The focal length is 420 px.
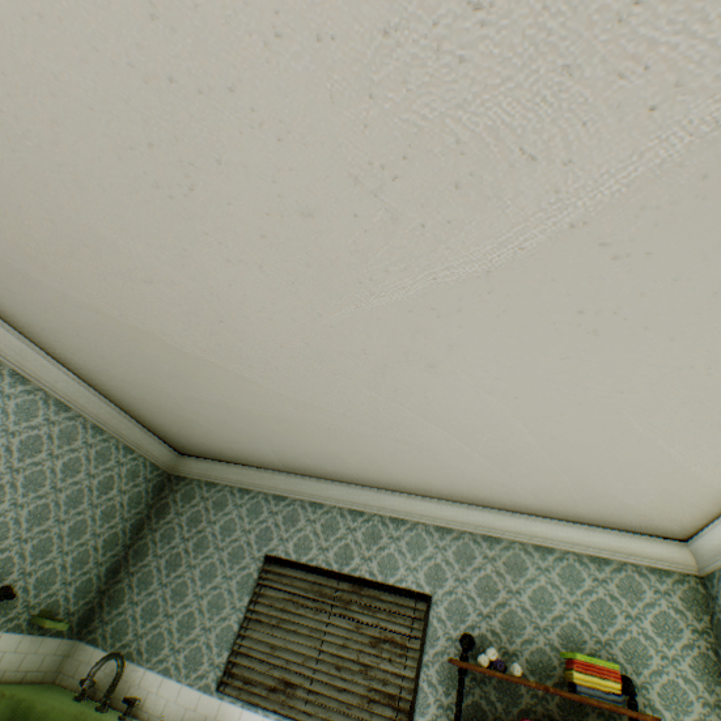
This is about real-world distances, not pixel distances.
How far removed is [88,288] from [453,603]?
3781 millimetres

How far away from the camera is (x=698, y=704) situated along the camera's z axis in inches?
115

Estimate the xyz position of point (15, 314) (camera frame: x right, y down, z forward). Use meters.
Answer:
(-2.63, -0.35, 3.34)

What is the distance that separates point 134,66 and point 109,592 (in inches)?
198

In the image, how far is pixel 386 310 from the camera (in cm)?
212

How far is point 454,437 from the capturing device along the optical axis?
9.97 feet

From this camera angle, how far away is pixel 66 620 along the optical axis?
166 inches

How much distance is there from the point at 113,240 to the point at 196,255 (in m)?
0.48

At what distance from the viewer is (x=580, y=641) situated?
3296 mm

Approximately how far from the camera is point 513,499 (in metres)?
3.69

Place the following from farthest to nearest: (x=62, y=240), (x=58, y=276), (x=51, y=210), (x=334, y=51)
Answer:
(x=58, y=276) → (x=62, y=240) → (x=51, y=210) → (x=334, y=51)

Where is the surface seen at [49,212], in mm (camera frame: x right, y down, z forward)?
(-1592, -759, 2236)

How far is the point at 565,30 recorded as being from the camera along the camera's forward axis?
41.8 inches

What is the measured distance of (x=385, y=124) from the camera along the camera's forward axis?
1386 millimetres

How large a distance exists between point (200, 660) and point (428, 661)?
2114mm

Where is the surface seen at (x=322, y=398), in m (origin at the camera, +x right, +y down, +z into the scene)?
(-0.27, 0.28, 3.10)

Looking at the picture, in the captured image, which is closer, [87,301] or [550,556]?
[87,301]

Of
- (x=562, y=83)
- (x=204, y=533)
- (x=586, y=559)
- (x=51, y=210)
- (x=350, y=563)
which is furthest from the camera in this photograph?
(x=204, y=533)

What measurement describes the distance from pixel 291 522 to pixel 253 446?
93 centimetres

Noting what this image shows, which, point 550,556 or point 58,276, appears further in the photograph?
point 550,556

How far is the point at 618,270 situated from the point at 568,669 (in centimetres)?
307

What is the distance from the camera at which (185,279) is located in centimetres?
238

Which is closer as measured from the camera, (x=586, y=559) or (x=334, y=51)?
(x=334, y=51)
